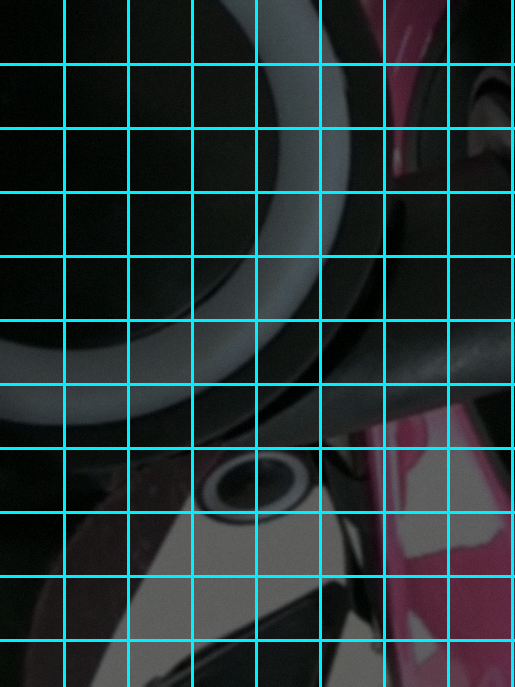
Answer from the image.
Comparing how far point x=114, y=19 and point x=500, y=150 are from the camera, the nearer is point x=114, y=19.
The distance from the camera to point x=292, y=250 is 9.8 centimeters.
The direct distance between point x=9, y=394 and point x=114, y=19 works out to 3.6 centimeters.
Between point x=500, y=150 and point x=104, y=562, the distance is 6.2 centimeters.
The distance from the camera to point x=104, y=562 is 10.7 centimeters.
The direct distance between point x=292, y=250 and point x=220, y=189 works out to 0.9 centimeters.
